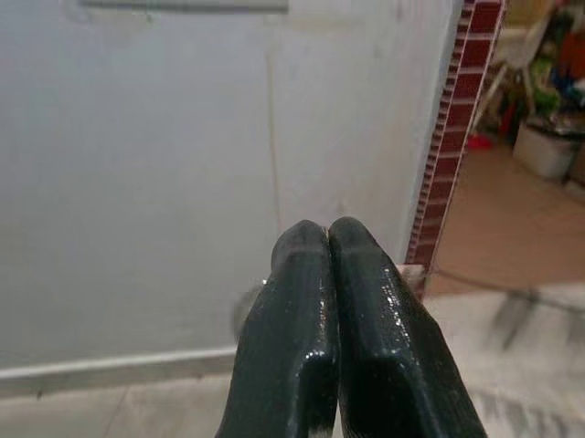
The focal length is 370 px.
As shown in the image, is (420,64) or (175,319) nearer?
(420,64)

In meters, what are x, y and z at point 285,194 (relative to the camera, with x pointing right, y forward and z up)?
(-0.014, 0.728, 0.040)

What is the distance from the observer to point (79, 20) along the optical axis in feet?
1.713

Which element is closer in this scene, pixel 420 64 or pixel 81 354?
pixel 420 64

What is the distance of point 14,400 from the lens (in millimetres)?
868

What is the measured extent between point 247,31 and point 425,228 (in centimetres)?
52.9

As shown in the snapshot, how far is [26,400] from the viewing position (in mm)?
867

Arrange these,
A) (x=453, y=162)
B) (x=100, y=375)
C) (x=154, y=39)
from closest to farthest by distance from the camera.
(x=154, y=39) < (x=453, y=162) < (x=100, y=375)

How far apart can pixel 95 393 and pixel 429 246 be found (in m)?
0.860

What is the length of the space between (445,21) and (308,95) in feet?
0.830

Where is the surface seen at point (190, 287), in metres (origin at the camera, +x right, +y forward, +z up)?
(-0.223, 0.806, -0.159)

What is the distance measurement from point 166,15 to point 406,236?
0.629 meters

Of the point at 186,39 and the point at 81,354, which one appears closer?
the point at 186,39

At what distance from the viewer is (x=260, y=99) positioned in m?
0.621

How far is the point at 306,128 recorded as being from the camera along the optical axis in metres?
0.662

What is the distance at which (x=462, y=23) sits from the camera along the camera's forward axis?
600 millimetres

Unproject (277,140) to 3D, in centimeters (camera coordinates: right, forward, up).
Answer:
(-2.8, 66.5, 13.4)

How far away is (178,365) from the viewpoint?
2.947ft

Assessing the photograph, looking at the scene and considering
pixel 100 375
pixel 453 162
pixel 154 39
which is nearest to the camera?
pixel 154 39

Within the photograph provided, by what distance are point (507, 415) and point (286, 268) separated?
107.4 cm

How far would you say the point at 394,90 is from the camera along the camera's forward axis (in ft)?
2.137

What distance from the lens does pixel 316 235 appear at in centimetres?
8.6

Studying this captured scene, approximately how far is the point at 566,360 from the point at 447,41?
93.8 cm
